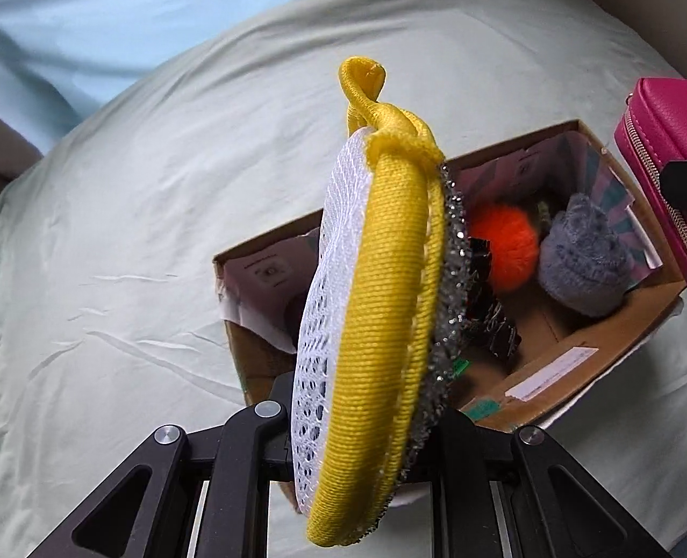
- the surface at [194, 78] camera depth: 18.9 inches
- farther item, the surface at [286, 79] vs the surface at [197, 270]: the surface at [286, 79]
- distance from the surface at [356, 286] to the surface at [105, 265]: 19.2 inches
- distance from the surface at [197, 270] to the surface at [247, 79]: 12.7 inches
